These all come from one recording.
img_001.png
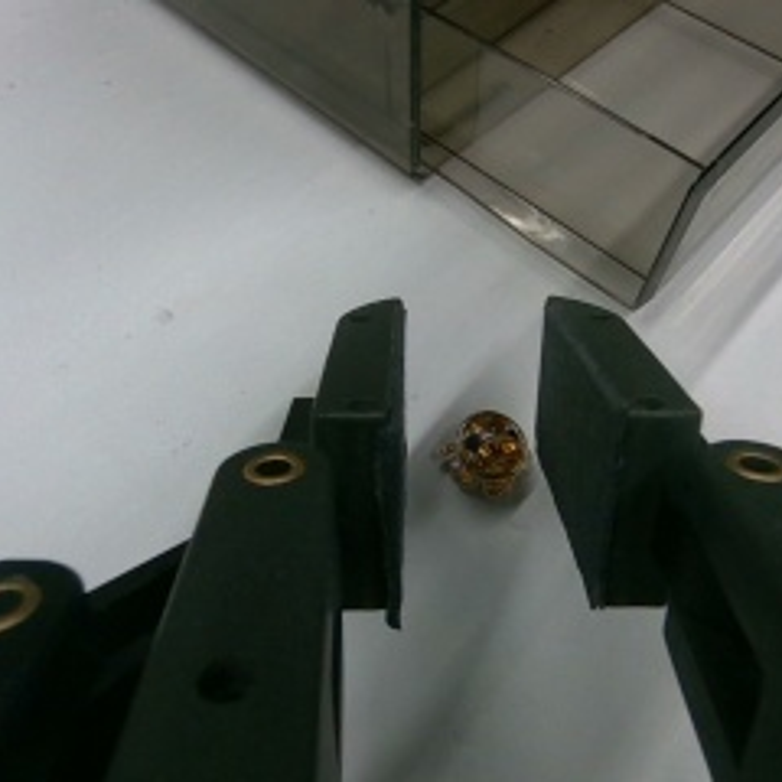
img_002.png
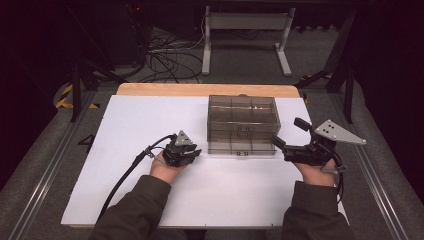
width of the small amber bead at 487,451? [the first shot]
~1.3 cm

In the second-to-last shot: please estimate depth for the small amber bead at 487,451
~10.6 cm

